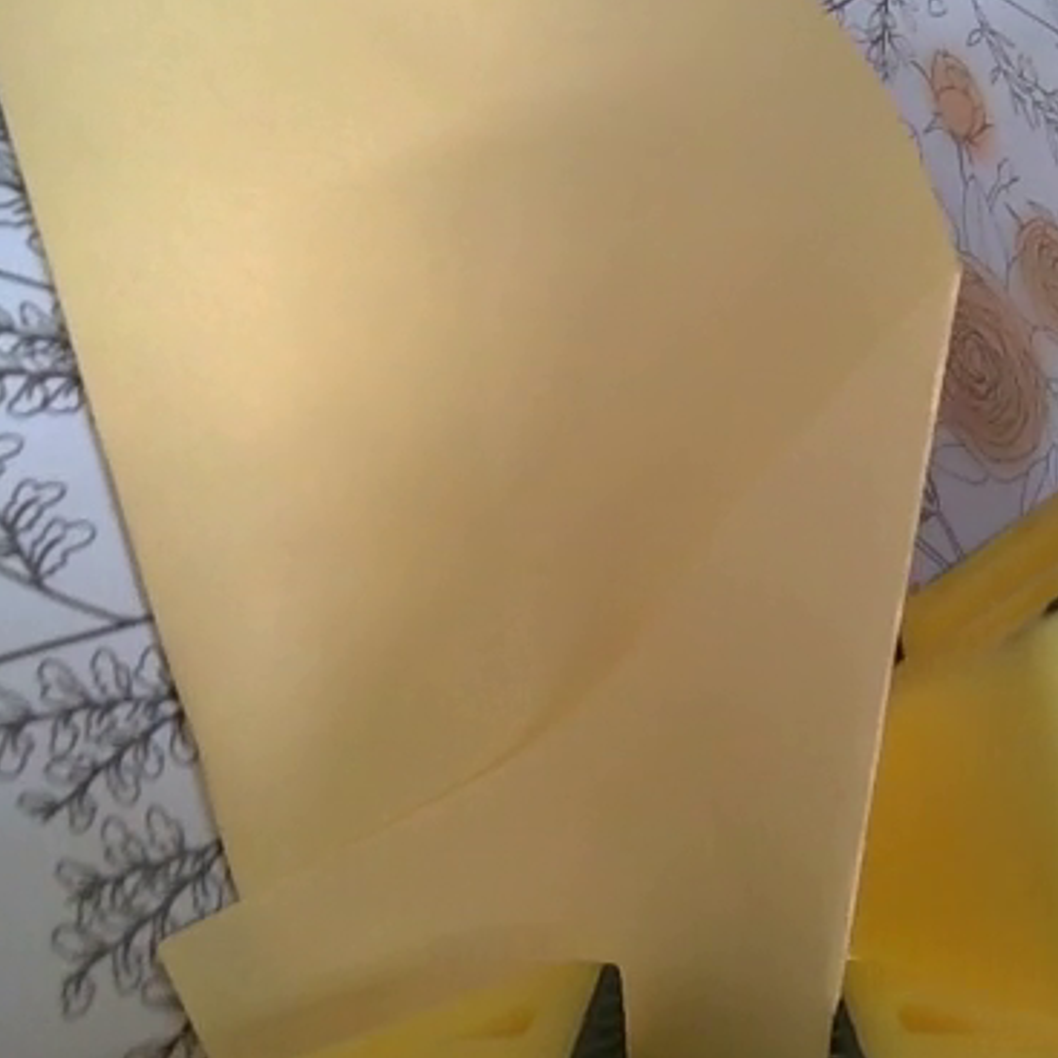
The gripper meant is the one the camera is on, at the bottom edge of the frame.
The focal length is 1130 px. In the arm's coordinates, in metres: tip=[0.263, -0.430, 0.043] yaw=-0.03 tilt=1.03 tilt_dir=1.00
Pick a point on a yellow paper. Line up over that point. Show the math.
Yellow paper: at (505, 295)
Going straight down, the gripper lands at: (720, 1009)
Offset right in the picture ≈ -0.014 m
Offset up in the picture ≈ 0.076 m
Picture right, in the arm's axes = (cos(yaw), sin(yaw)) = (cos(-0.03), sin(-0.03)) = (1.000, -0.030)
Picture up, in the arm's axes = (-sin(yaw), cos(yaw)) = (0.030, 1.000)
Move = offset right × picture right + offset up × picture up = -0.014 × (1.000, -0.030) + 0.076 × (0.030, 1.000) = (-0.012, 0.076) m
Goal = tip + move = (0.263, -0.430) + (-0.012, 0.076) = (0.251, -0.354) m
Distance to move = √((-0.012)² + 0.076²) = 0.077 m
Lined up already (within 0.02 m)? 0.077 ≥ 0.02, so no
